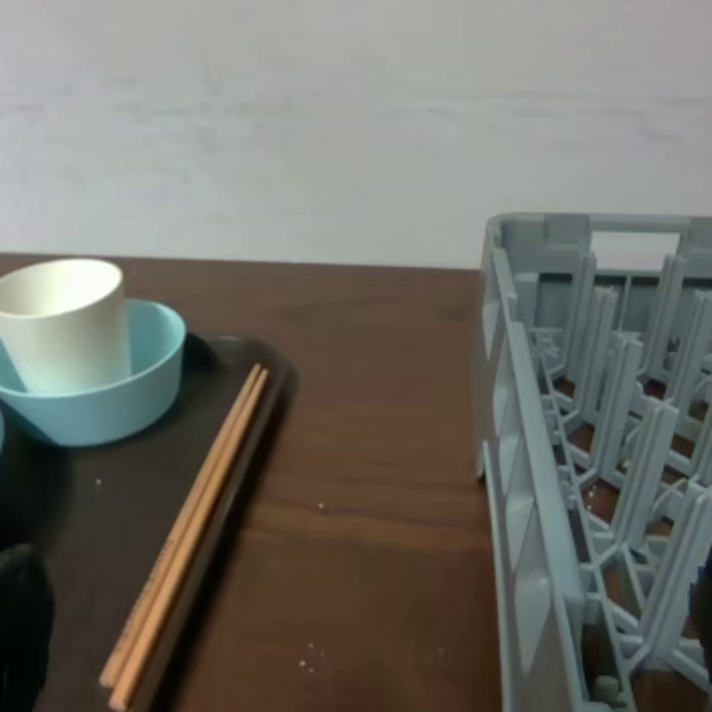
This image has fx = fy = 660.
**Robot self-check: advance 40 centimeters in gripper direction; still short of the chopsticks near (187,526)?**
No.

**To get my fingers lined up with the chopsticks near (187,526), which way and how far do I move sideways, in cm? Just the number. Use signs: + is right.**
-8.8

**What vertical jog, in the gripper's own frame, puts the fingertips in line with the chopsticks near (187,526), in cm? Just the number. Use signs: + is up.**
-13.8

